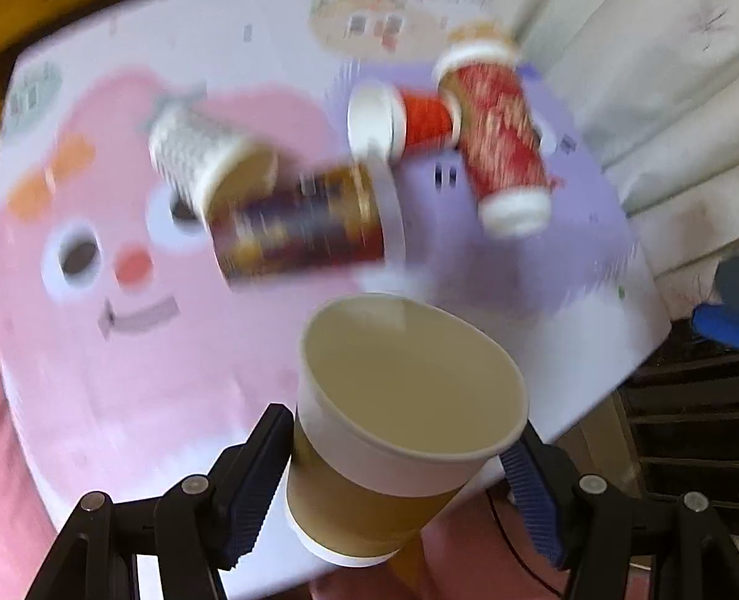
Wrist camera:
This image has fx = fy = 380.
How far is the spot at (272, 273) from me, looking through this camera? I need it in m. Number only. -> 0.245
how far the spot at (694, 177) from the spot at (591, 195)
I need it in m. Number only. -> 0.134
Let me check the distance from the spot at (272, 273) to the spot at (200, 329). I need it in m. Number only. -> 0.076
What is the depth value of the spot at (694, 177)? I need it in m. Number only. -> 0.286
How much further from the camera does the spot at (591, 195) appear to be than the spot at (260, 263)? I need it in m. Number only. -> 0.148
In this picture, how far from the camera is the spot at (125, 360)? I need it in m. Number only. -> 0.246
Tell me how far it is between the spot at (125, 360) and the spot at (532, 405). I need it in m. Number only. -> 0.339
